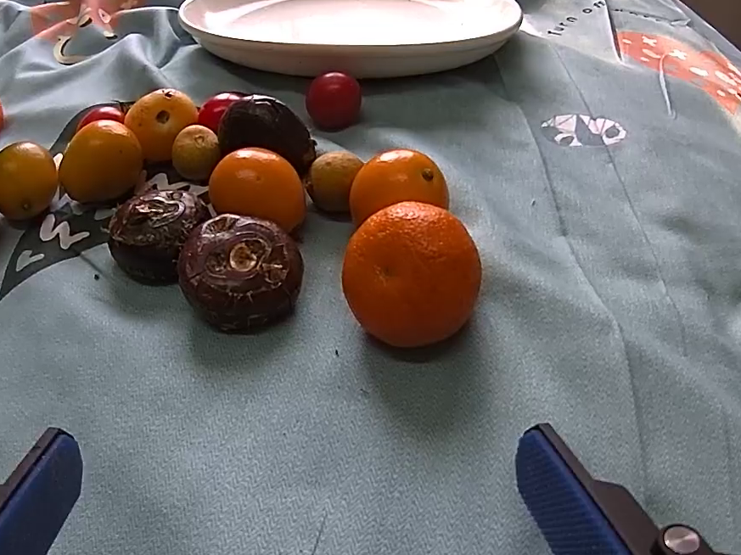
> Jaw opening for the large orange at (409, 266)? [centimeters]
About 4.3cm.
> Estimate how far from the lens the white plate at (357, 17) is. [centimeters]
About 38.7cm.
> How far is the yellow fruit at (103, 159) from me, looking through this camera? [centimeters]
About 22.3cm.
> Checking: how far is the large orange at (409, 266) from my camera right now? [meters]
About 0.148m.
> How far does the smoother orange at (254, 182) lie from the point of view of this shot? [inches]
About 7.7in.
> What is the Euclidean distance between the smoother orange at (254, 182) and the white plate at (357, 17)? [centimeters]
About 26.9cm.
